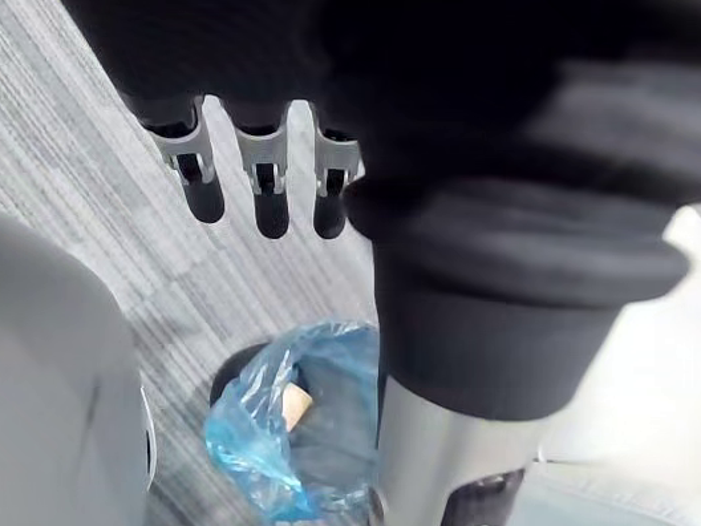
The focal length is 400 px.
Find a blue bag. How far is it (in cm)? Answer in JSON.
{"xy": [284, 466], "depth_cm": 36.9}
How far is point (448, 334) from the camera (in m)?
0.064
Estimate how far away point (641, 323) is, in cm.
56.5
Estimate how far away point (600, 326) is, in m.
0.062
